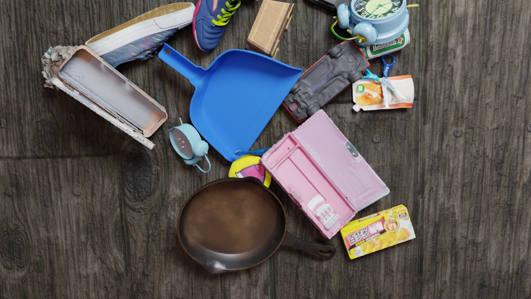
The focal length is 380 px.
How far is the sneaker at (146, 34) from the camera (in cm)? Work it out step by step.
Edge pixels: (93, 51), (194, 5)
Actual span parallel to the image plane: about 22.8 cm
Apparent span = sqrt((194 - 93)^2 + (51 - 5)^2) = 111 px
Depth = focal length * actual span / apparent span = 380 * 22.8 / 111 = 78.1 cm
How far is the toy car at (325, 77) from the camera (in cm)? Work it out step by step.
Edge pixels: (286, 109), (361, 51)
Actual span parallel to the image plane: about 19.5 cm
Apparent span = sqrt((361 - 286)^2 + (109 - 51)^2) = 95 px
Depth = focal length * actual span / apparent span = 380 * 19.5 / 95 = 78.0 cm
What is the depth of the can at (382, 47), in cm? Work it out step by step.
Edge pixels: (362, 53), (410, 35)
Actual span parallel to the image plane: about 10.3 cm
Apparent span = sqrt((410 - 362)^2 + (53 - 35)^2) = 51 px
Depth = focal length * actual span / apparent span = 380 * 10.3 / 51 = 76.7 cm
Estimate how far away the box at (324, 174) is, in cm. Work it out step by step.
Edge pixels: (286, 133), (354, 216)
Actual span parallel to the image plane: about 22.7 cm
Apparent span = sqrt((354 - 286)^2 + (216 - 133)^2) = 107 px
Depth = focal length * actual span / apparent span = 380 * 22.7 / 107 = 80.6 cm
